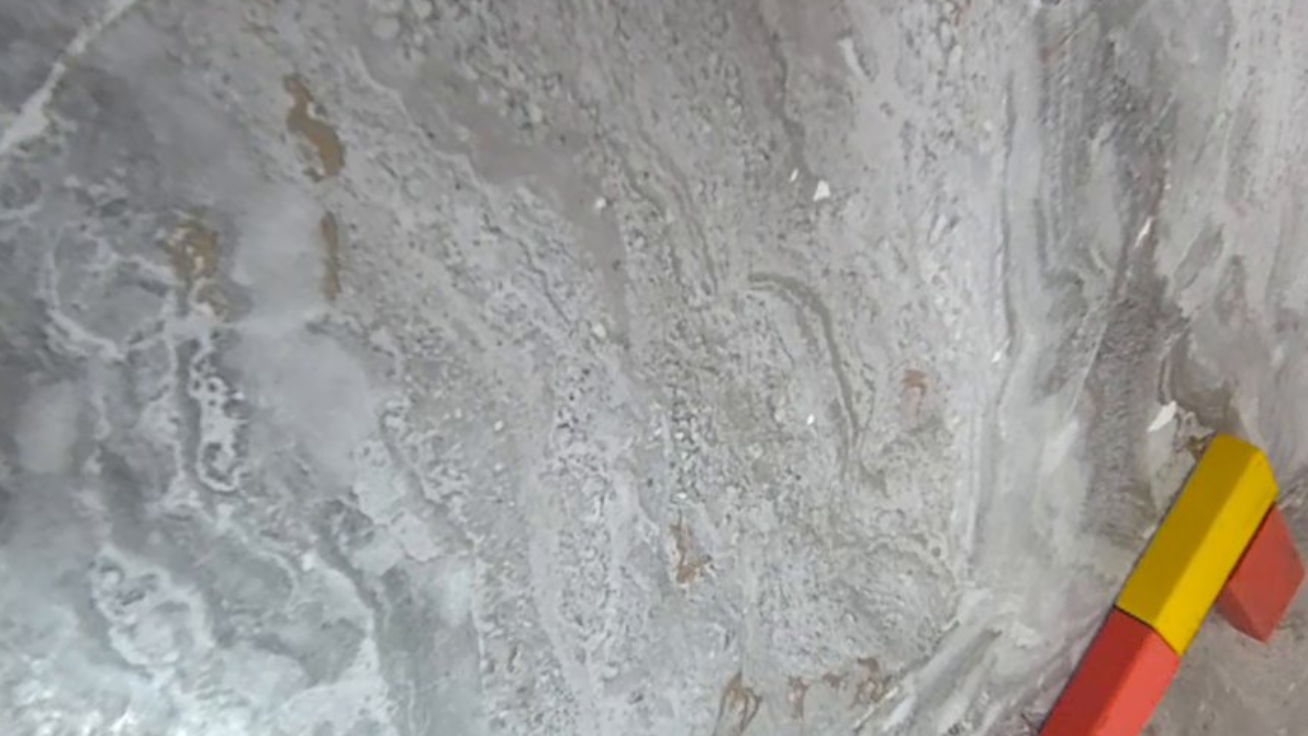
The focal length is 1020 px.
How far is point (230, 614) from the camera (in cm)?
13.9
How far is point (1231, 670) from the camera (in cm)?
39.1
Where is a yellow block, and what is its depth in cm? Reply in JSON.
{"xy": [1228, 492], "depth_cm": 30.0}
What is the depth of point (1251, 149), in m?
0.263
